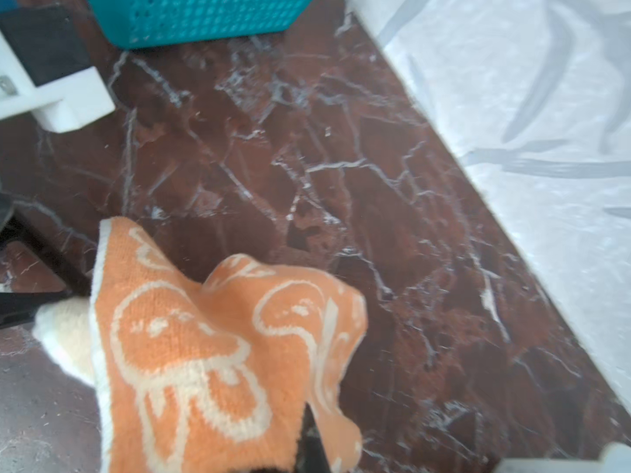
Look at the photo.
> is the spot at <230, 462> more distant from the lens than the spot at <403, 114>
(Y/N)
N
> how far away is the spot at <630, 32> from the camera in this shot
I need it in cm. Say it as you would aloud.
thirty-one centimetres
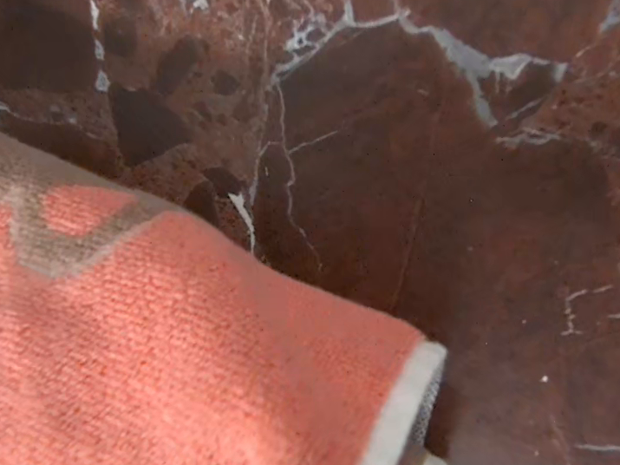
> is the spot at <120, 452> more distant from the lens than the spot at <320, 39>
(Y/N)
N
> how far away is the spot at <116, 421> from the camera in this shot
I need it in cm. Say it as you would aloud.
eleven centimetres
